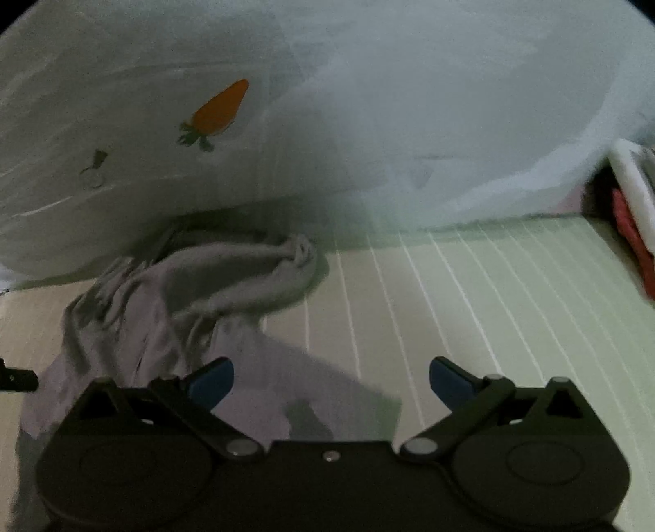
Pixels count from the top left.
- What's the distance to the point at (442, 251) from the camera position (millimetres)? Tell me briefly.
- 309mm from the camera.
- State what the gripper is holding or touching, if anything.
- The gripper doesn't appear to be holding anything, as its jaws are open and empty.
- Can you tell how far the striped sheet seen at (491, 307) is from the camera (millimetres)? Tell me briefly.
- 250mm from the camera.
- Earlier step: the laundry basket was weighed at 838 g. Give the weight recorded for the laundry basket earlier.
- The laundry basket was weighed at 838 g.
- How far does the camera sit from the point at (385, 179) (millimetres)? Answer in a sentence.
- It's about 276mm away.
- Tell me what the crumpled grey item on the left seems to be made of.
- It seems to be made of soft fabric.
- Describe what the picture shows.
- An open black gripper faces a crumpled grey cloth on a pale striped surface, with a whitish sheet bearing a carrot picture behind it and red and white fabric at the right edge.
